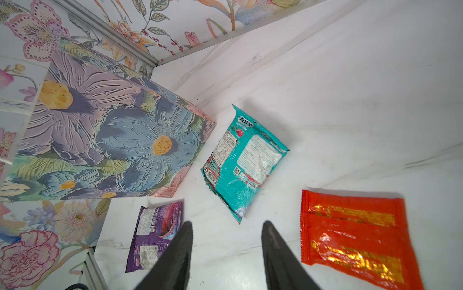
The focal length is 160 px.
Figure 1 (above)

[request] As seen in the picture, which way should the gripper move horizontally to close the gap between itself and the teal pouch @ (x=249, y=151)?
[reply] Right.
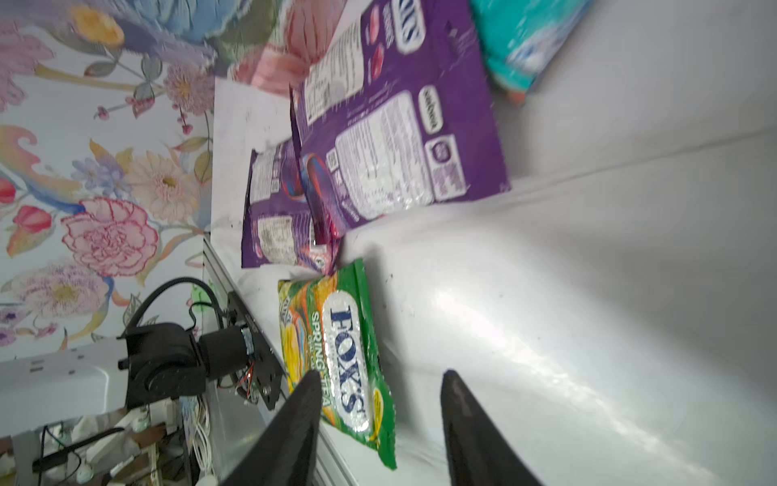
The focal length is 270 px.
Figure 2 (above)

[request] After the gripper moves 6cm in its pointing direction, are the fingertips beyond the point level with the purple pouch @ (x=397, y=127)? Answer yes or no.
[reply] No.
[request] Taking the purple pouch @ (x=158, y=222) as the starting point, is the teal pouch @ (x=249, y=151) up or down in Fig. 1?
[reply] Up.
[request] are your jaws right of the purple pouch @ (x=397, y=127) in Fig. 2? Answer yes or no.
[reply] No.
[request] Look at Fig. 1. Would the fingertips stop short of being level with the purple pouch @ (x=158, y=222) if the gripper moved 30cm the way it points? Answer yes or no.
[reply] No.
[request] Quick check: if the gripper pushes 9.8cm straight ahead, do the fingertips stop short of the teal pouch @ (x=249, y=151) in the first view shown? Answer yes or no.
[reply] Yes.
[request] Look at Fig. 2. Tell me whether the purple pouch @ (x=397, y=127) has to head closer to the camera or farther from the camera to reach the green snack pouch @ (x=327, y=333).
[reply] Farther.
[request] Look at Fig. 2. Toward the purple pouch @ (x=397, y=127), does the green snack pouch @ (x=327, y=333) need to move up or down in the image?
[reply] Up.
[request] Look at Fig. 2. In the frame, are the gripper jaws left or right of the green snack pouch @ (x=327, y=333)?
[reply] Right.
